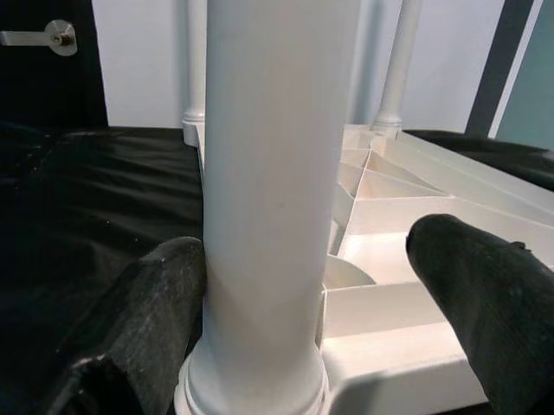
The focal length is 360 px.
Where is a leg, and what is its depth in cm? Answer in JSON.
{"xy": [277, 173], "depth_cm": 8.1}
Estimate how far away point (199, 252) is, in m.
0.094
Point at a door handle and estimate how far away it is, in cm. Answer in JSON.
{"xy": [43, 36], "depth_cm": 60.6}
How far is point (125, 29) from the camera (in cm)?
60.4
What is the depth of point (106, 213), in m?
0.345
